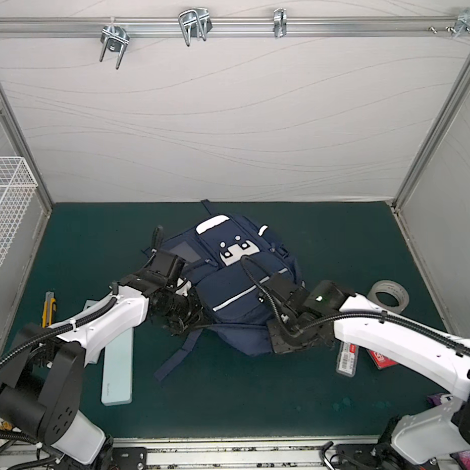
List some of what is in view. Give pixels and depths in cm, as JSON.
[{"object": "mint green pencil case", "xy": [117, 384], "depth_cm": 83.9}]
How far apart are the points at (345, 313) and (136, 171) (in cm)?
82.4
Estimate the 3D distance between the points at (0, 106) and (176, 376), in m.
0.814
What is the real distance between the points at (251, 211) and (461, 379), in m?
0.866
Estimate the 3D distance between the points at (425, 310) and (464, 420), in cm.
61.1
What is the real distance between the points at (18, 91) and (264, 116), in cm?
64.8
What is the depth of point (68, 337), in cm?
48.1
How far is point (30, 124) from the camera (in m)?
1.031
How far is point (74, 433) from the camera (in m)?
0.552
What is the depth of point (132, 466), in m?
0.751
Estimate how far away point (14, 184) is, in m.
0.736
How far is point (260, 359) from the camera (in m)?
0.888
